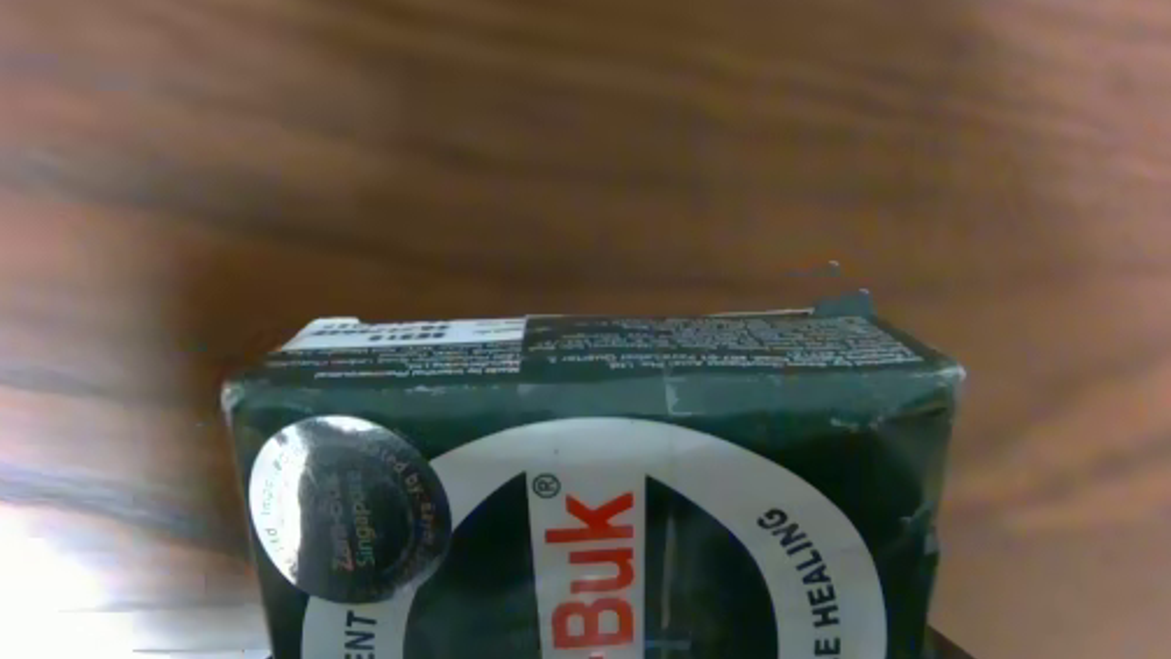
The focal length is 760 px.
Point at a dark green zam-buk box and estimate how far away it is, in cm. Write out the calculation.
Pixel: (592, 511)
Edge pixels: (257, 563), (934, 563)
Size in pixels = 934 − 257 = 677 px
Physical size ≈ 6.0 cm
Depth = focal length × physical size ÷ size in pixels = 760 × 6.0 ÷ 677 = 6.7 cm
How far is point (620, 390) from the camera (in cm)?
6.3
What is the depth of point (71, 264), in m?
0.096
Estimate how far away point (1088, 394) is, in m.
0.179
